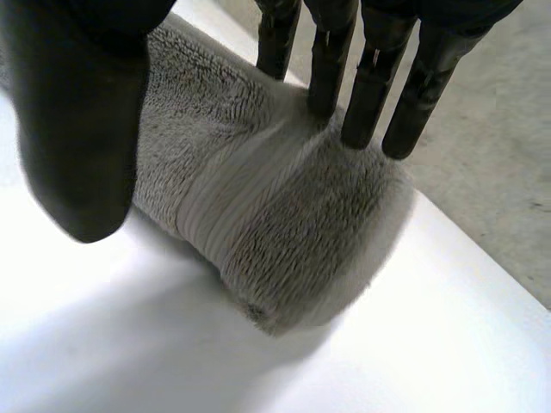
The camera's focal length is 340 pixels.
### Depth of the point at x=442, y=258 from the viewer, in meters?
0.45

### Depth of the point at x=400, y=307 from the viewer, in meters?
0.31

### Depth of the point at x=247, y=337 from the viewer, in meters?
0.20

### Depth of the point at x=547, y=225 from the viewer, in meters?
0.53

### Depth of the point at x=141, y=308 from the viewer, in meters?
0.17

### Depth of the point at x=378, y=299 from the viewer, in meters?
0.29

